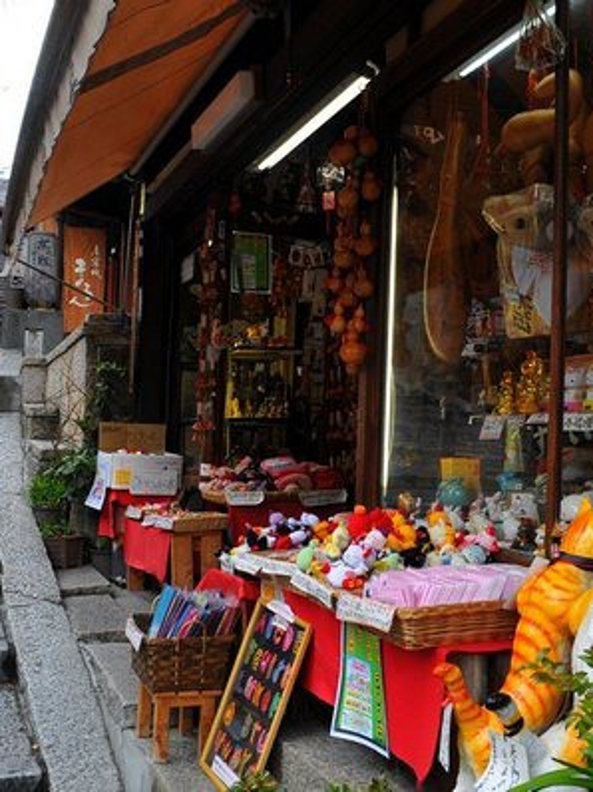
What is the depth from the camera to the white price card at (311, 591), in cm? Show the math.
Opposite edges: (290, 576), (333, 600)
Real size parallel to the image plane ≈ 18.9 cm
Apparent size = √((333 - 290)² + (600 - 576)²) = 49 px
Focal length ≈ 850 px
Distance = focal length · real size / apparent size = 850 · 18.9 / 49 = 327.9 cm
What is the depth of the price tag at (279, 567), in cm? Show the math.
Opposite edges: (263, 565), (296, 570)
Real size parallel to the image plane ≈ 13.7 cm
Apparent size = √((296 - 263)² + (570 - 565)²) = 33 px
Distance = focal length · real size / apparent size = 850 · 13.7 / 33 = 352.9 cm
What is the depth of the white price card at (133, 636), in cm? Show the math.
Opposite edges: (126, 619), (141, 647)
Real size parallel to the image plane ≈ 14.4 cm
Apparent size = √((141 - 126)² + (647 - 619)²) = 32 px
Distance = focal length · real size / apparent size = 850 · 14.4 / 32 = 382.5 cm
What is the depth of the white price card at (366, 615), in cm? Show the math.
Opposite edges: (335, 604), (393, 619)
Real size parallel to the image plane ≈ 20.1 cm
Apparent size = √((393 - 335)² + (619 - 604)²) = 60 px
Distance = focal length · real size / apparent size = 850 · 20.1 / 60 = 284.8 cm
